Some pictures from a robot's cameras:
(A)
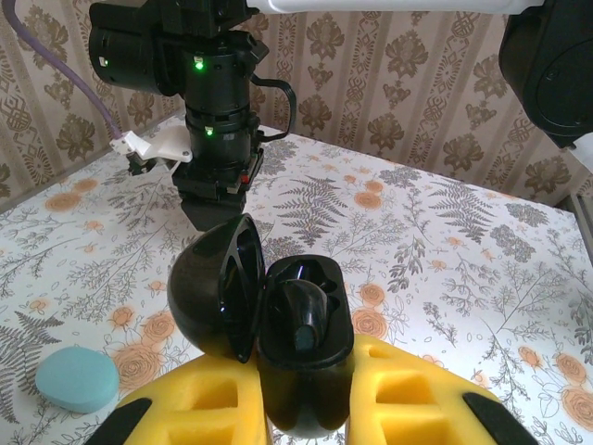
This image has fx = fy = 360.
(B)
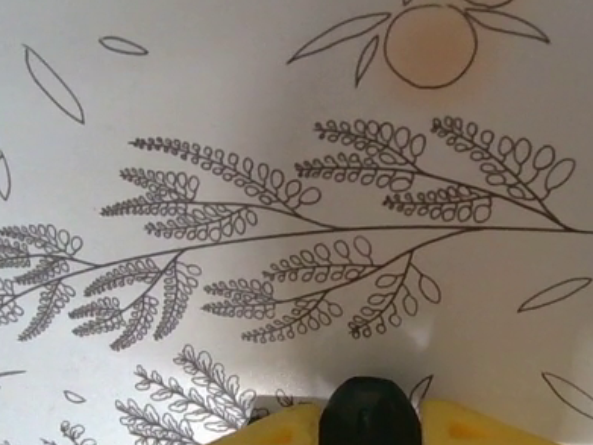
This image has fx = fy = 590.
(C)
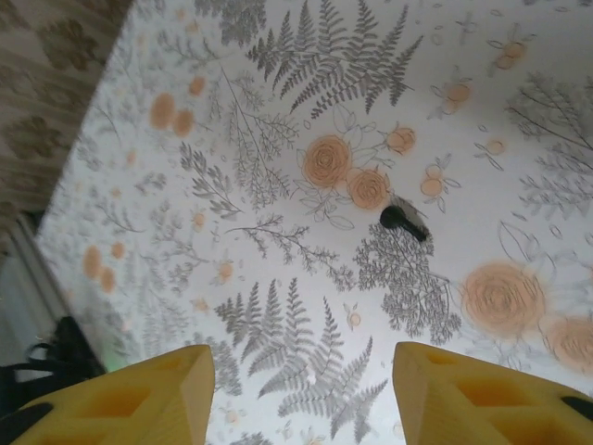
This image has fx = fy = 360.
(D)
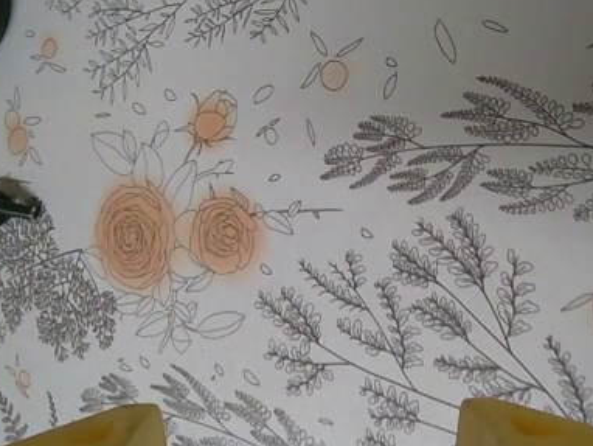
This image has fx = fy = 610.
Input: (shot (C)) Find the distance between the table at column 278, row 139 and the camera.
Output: 11.8 inches
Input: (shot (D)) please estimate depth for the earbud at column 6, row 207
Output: 9.8 inches
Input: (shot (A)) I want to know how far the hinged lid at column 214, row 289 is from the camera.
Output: 2.6 inches
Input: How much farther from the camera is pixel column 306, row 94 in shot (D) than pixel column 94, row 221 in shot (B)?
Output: 3.5 inches
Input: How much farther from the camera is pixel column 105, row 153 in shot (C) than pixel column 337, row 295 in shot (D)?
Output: 10.1 inches
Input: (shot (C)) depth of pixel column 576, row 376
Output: 7.3 inches
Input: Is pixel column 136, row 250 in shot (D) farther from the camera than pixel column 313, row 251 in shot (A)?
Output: no
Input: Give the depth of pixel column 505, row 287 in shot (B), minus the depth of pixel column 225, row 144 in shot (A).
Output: -9.4 inches
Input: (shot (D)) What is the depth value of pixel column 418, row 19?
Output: 6.7 inches
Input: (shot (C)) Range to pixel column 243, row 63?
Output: 13.0 inches
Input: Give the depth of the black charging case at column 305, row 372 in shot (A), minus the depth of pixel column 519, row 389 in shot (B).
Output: -0.9 inches
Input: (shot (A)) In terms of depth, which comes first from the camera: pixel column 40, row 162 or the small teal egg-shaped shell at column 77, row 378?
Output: the small teal egg-shaped shell at column 77, row 378
